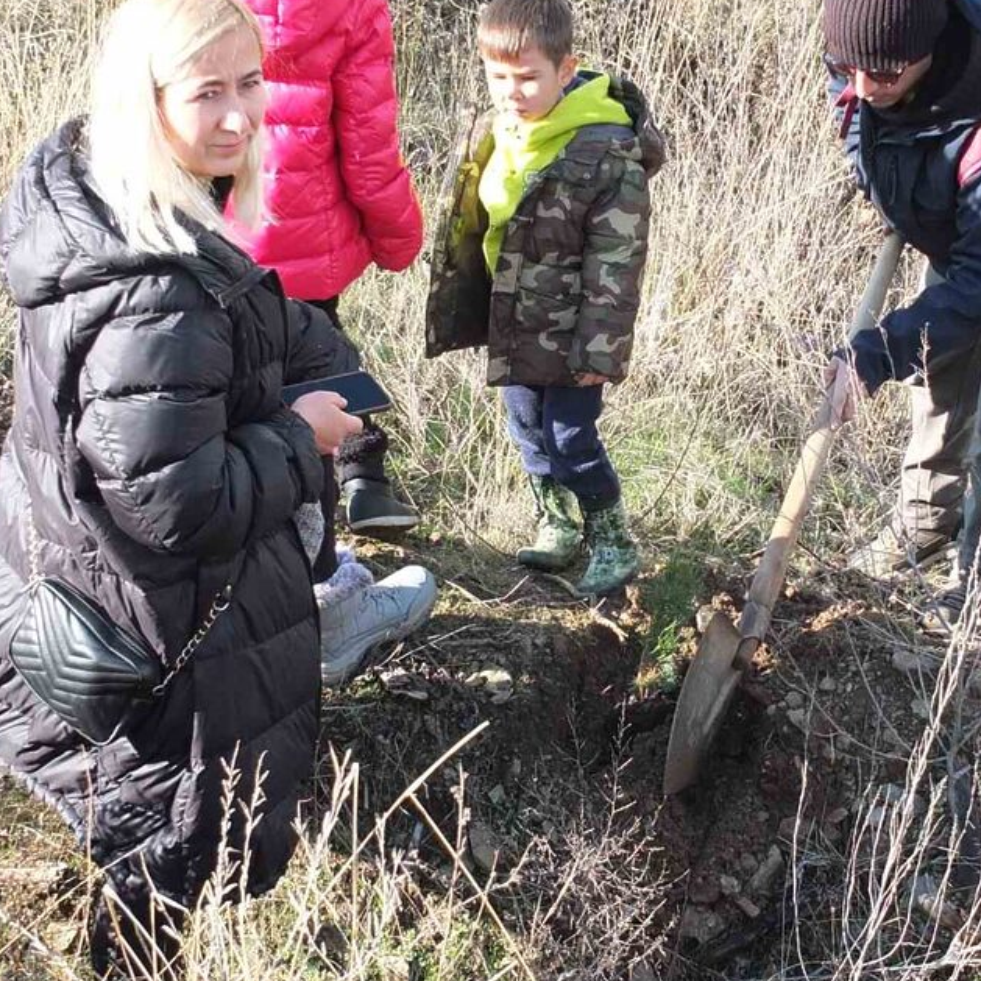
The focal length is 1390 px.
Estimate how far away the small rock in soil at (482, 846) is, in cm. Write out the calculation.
Edge pixels: (478, 820), (491, 871)
Real size ≈ 10.9 cm
Size in the image = √((491 − 478)² + (871 − 820)²) = 53 px
Depth = focal length × real size / size in the image = 1390 × 10.9 / 53 = 285.9 cm
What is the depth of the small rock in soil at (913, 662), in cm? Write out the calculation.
Edge pixels: (890, 658), (939, 667)
Real size ≈ 11.4 cm
Size in the image = √((939 − 890)² + (667 − 658)²) = 50 px
Depth = focal length × real size / size in the image = 1390 × 11.4 / 50 = 316.9 cm
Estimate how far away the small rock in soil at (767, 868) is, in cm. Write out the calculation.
Edge pixels: (779, 847), (753, 897)
Real size ≈ 11.8 cm
Size in the image = √((779 − 753)² + (897 − 847)²) = 56 px
Depth = focal length × real size / size in the image = 1390 × 11.8 / 56 = 292.9 cm
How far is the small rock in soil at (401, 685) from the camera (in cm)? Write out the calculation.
Edge pixels: (379, 676), (429, 697)
Real size ≈ 11.7 cm
Size in the image = √((429 − 379)² + (697 − 676)²) = 54 px
Depth = focal length × real size / size in the image = 1390 × 11.7 / 54 = 301.2 cm
